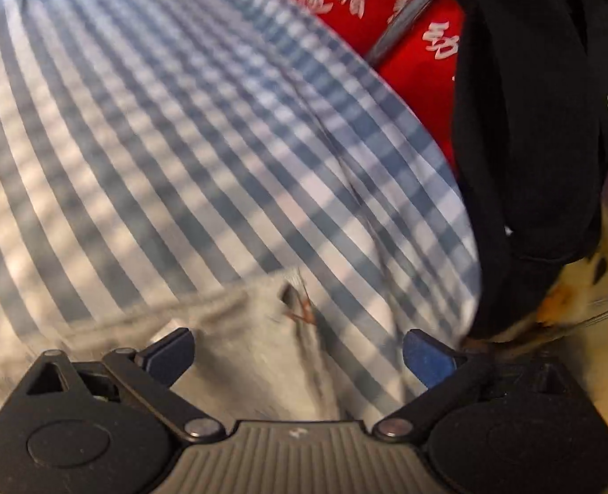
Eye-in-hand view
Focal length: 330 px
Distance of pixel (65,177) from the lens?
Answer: 14.5 centimeters from the camera.
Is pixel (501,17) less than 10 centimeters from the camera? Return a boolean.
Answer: False
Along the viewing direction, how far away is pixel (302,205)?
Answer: Close to 23.0 centimeters.
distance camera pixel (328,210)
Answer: It's roughly 24.0 centimeters from the lens.
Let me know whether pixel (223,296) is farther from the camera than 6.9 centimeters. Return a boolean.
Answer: True
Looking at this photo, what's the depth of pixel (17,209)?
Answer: Estimated at 12.4 centimeters.
